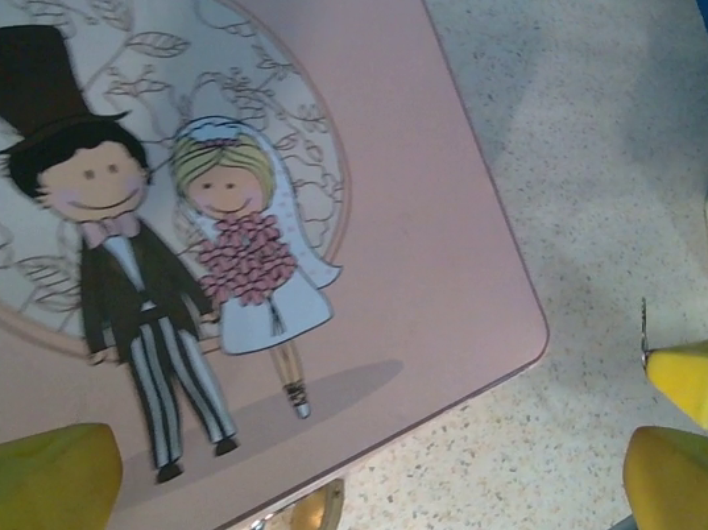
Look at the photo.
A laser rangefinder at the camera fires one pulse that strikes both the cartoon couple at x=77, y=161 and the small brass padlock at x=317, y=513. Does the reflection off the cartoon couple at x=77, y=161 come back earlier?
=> yes
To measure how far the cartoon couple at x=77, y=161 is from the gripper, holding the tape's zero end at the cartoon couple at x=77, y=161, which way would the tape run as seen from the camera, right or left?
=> right
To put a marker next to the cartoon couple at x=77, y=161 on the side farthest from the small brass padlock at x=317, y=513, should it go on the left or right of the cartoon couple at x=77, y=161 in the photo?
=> left
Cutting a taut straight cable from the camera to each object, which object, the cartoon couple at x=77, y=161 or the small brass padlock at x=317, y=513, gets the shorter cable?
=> the cartoon couple
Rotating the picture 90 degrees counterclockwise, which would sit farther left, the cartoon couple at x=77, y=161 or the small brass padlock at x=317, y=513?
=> the cartoon couple
